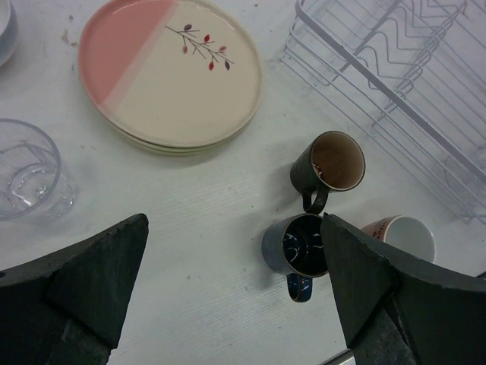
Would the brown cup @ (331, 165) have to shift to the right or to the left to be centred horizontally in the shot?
Left.
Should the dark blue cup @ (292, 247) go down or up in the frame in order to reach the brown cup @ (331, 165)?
Up.
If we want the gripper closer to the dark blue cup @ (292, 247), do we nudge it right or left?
Right.
